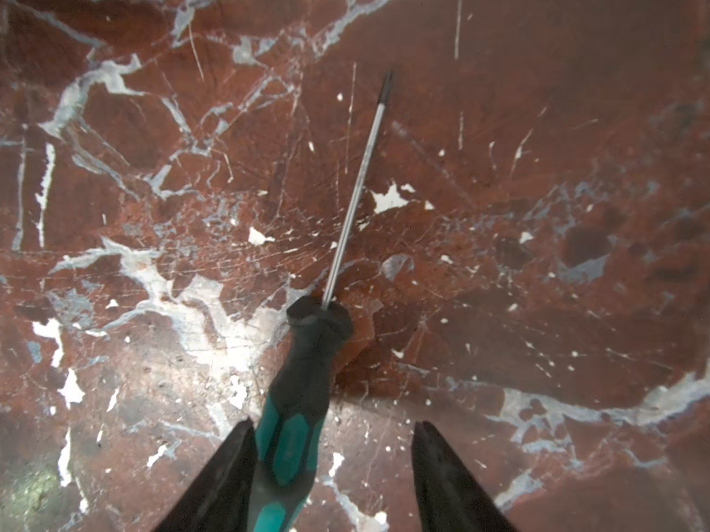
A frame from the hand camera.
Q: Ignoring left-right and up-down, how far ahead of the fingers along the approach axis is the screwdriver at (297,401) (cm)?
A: 0.8 cm
